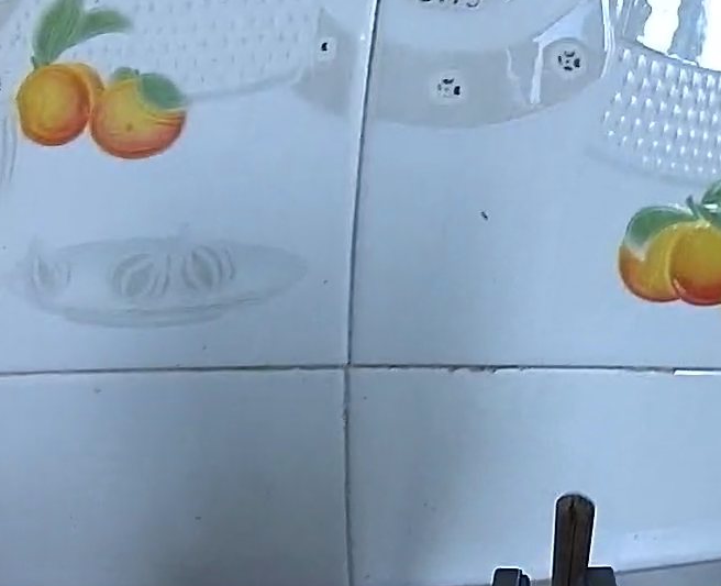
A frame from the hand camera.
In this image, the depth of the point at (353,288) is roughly 10 in.
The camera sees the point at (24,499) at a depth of 10 in.
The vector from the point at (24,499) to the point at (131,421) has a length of 3 in.
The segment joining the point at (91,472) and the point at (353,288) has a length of 5 in.
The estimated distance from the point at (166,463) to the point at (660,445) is 8 in.
